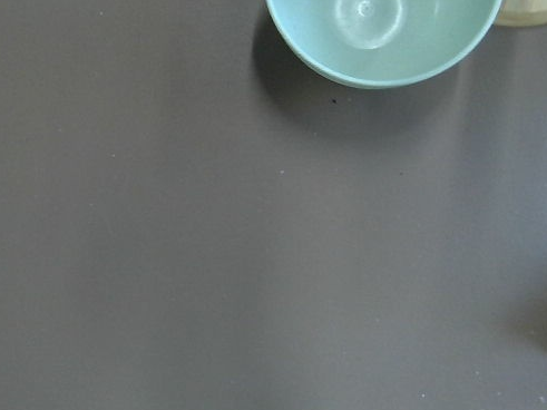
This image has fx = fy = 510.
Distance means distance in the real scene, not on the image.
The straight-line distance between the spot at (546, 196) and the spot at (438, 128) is 3.2 inches.
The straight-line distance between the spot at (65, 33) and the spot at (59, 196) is 4.4 inches.
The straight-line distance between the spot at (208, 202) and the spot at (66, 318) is 4.8 inches.
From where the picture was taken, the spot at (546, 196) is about 13.2 inches away.
